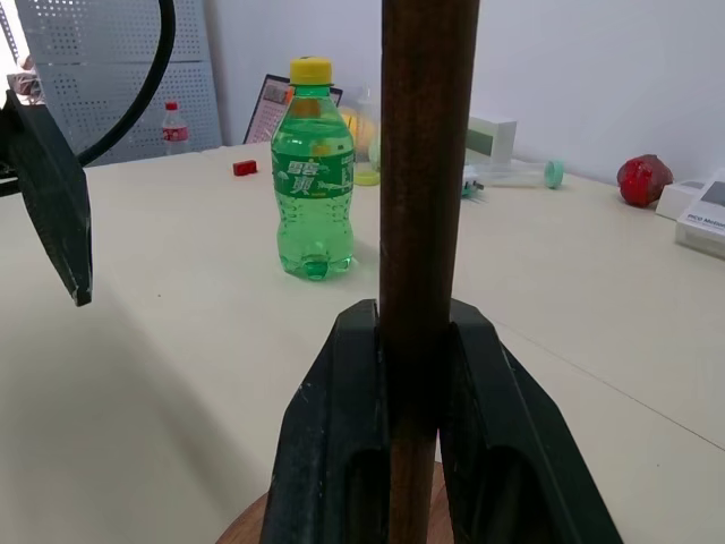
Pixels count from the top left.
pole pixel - column 425, row 171
